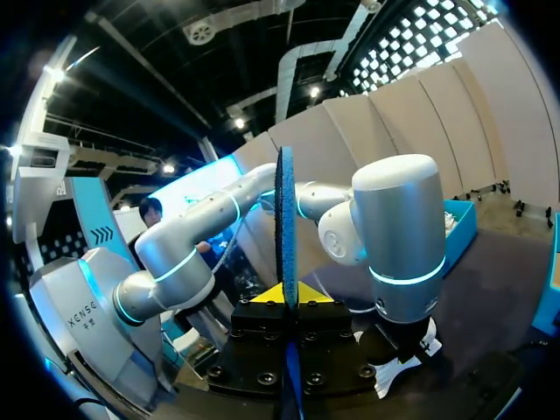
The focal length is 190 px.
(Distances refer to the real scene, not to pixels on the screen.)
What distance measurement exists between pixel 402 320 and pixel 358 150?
1922mm

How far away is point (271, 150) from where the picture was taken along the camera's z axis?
191.1 centimetres

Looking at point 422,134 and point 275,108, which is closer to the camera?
point 422,134

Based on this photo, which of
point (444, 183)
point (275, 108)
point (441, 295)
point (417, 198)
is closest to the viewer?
point (417, 198)

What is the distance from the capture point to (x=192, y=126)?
439.2cm

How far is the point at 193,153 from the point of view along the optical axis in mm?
5200

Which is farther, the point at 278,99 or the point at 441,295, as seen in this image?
the point at 278,99

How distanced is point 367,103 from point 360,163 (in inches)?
34.46

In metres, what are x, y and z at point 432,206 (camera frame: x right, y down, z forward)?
(0.122, -0.007, 0.126)

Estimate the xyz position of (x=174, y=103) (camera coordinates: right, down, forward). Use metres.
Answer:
(-2.851, -2.691, 3.160)

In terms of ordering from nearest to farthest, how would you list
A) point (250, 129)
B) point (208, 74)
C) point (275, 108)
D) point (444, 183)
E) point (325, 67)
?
point (444, 183)
point (208, 74)
point (325, 67)
point (275, 108)
point (250, 129)

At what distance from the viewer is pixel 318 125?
1.778 m

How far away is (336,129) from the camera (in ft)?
5.773

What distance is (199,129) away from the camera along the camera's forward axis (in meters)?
4.665

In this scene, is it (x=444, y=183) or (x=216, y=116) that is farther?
(x=216, y=116)

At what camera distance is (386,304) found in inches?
6.99

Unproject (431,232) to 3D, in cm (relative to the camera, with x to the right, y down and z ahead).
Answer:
(12.5, 1.5, 13.1)

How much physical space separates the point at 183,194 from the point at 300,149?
1.293m

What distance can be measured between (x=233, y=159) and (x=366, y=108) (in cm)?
169.6

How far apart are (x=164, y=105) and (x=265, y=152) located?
3505 millimetres

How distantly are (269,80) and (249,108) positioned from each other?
1150mm

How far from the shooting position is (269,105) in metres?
5.103

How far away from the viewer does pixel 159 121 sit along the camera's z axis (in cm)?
330.2
